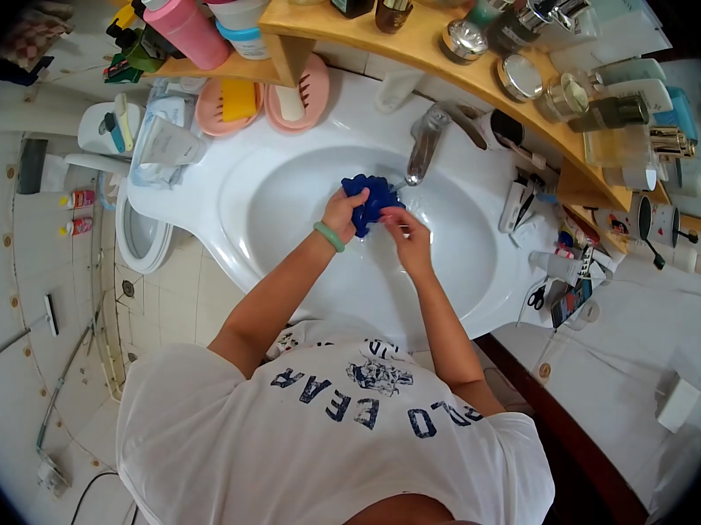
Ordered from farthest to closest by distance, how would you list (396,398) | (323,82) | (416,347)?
(416,347), (323,82), (396,398)

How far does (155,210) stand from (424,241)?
553 millimetres

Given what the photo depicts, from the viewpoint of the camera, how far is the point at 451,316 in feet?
1.397

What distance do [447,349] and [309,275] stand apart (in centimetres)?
25.1

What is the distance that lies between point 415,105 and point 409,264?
0.310 m

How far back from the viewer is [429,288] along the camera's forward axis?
0.428 m

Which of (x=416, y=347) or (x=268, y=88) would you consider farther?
(x=416, y=347)

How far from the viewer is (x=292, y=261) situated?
411mm

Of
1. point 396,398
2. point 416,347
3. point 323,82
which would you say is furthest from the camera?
point 416,347

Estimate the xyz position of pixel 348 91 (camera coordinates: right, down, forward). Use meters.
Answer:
(-0.003, -0.324, 0.434)

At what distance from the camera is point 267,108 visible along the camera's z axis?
0.409 metres

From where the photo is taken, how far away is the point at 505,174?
48.3 cm

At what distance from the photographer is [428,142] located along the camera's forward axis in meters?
0.407

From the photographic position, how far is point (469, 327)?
0.605 metres

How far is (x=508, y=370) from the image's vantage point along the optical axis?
29.50 inches

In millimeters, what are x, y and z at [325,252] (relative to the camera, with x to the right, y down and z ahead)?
(-39, -16, 429)

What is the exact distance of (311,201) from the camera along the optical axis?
1.900ft

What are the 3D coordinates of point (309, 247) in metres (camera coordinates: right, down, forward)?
(-0.064, -0.023, 0.419)

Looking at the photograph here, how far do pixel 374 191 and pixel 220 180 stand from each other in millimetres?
298

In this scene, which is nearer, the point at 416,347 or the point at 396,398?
the point at 396,398

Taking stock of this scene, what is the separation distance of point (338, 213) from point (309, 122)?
17.4 cm

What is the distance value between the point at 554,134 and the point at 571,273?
0.372 m

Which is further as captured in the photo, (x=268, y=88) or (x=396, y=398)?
(x=268, y=88)
